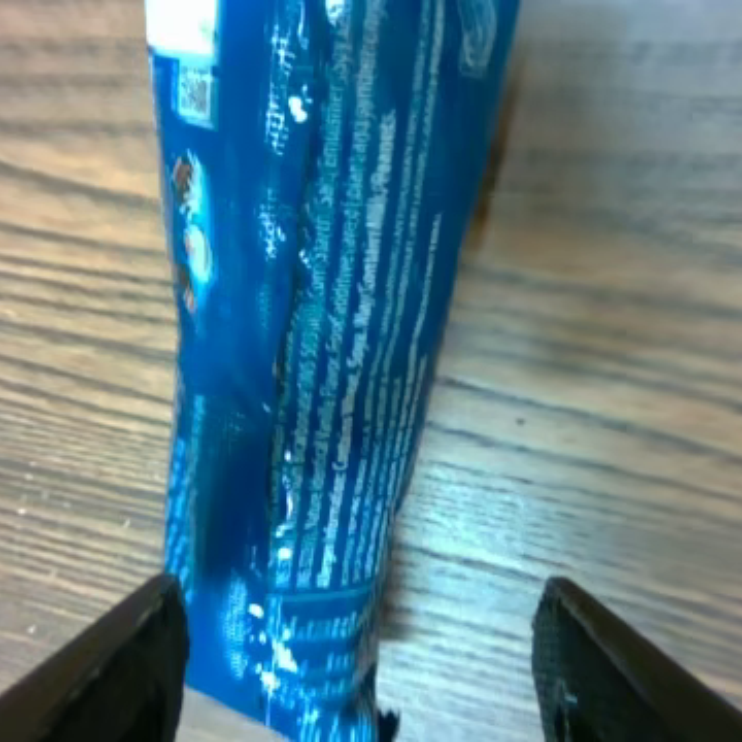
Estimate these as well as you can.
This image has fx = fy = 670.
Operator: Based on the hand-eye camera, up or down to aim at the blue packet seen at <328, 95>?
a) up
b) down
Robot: a
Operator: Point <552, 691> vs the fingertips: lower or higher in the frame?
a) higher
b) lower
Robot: b
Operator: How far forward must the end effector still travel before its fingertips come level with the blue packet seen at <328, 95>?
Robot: 0.010 metres.
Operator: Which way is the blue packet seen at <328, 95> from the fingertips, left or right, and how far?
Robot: Left: 0.003 metres.
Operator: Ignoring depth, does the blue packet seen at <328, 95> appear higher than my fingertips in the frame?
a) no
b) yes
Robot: b
